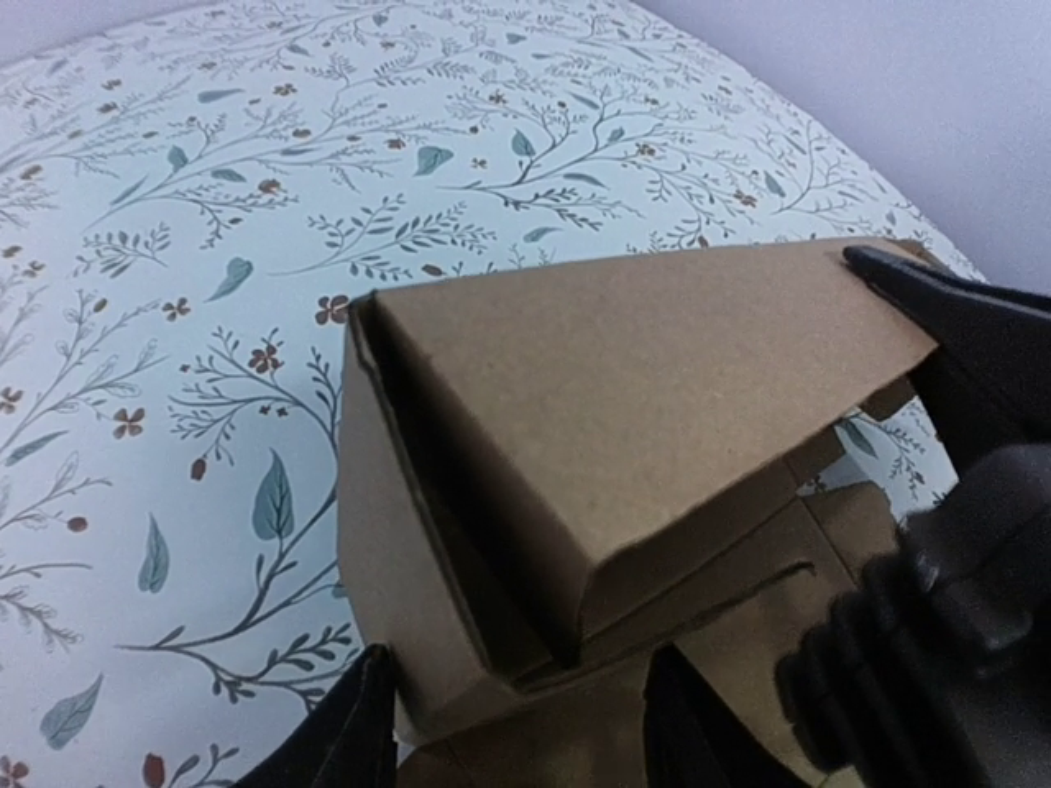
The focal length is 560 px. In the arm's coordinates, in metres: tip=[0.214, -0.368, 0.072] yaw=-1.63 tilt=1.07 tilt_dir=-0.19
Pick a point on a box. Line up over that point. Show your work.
Box: pixel (575, 439)
Going straight down, the gripper lands at: (467, 698)
Gap right in the image ≈ -0.008 m (measured parallel to the ground, though from here the point appears right of the landing spot)
Gap up in the image ≈ 0.017 m
Image right, in the arm's axes = (cos(yaw), sin(yaw)) = (cos(-1.63), sin(-1.63)) = (-0.059, -0.998)
Image up, in the arm's axes = (-sin(yaw), cos(yaw)) = (0.998, -0.059)
Move = gap right * image right + gap up * image up = -0.008 * (-0.059, -0.998) + 0.017 * (0.998, -0.059) = (0.017, 0.007) m
Target = tip + move = (0.214, -0.368) + (0.017, 0.007) = (0.231, -0.361) m
Length of the move = sqrt(0.017^2 + 0.007^2) = 0.018 m
Lined up already (within 0.02 m)? 0.018 < 0.02, so yes
